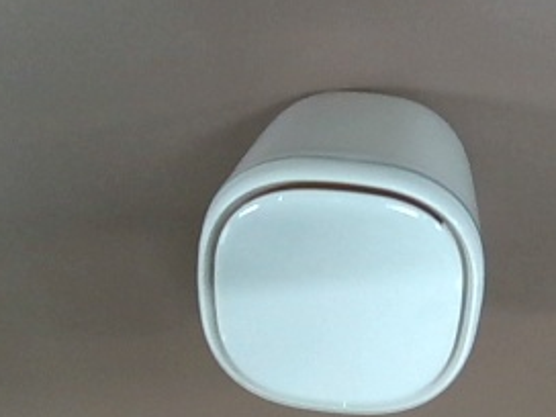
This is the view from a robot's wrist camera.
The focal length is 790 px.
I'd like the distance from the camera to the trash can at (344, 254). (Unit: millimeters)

352 mm

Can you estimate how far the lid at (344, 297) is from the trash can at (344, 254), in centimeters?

2.3 cm

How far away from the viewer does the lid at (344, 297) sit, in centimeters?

36.2 cm

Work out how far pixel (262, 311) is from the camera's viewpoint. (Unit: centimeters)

37.4 cm

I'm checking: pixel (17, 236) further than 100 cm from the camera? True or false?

false

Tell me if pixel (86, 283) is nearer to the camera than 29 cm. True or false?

false

